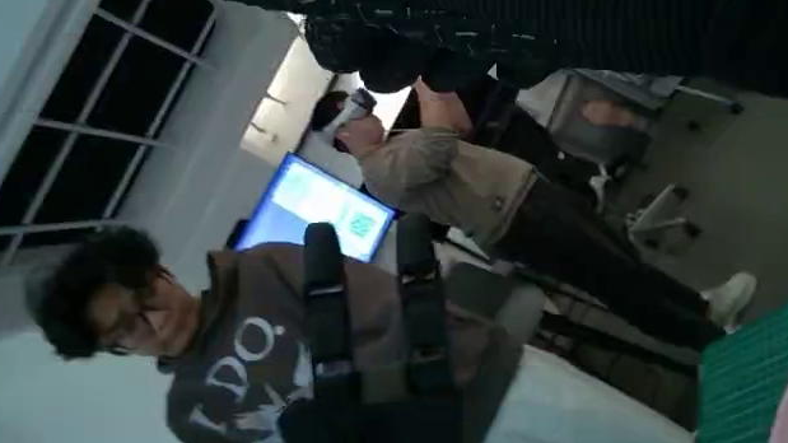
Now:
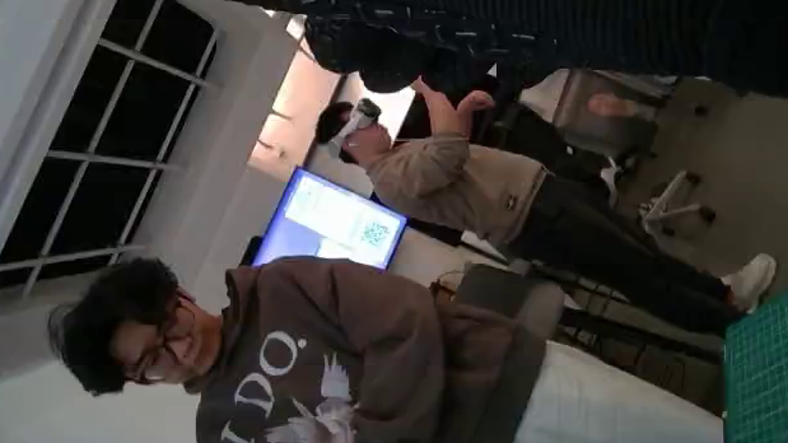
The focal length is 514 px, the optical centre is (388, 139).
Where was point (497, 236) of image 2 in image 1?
[481, 235]
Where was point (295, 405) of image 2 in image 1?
[268, 392]
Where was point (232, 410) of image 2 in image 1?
[204, 392]
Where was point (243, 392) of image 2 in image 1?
[217, 375]
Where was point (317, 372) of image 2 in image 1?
[292, 360]
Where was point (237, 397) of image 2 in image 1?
[210, 380]
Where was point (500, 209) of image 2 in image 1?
[487, 208]
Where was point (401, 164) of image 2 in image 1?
[390, 157]
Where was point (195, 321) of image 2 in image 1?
[174, 296]
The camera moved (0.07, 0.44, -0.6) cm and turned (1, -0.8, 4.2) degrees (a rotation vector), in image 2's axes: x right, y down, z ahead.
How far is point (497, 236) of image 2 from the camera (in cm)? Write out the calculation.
Match in image 1: (481, 235)
Lens distortion: small
Without the rotation = (481, 235) rotated by (-1, 0.8, -4.2) degrees = (496, 237)
Shift in x = 496 - 497 = -1 px, too small to triangulate
Depth by eye ≈ 139.3 cm
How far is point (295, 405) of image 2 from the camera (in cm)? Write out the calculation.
Match in image 1: (268, 392)
Lens distortion: small
Without the rotation = (268, 392) rotated by (-1, 0.8, -4.2) degrees = (294, 410)
Shift in y = 410 - 405 = 5 px, too small to triangulate
Depth by eye ≈ 78.7 cm
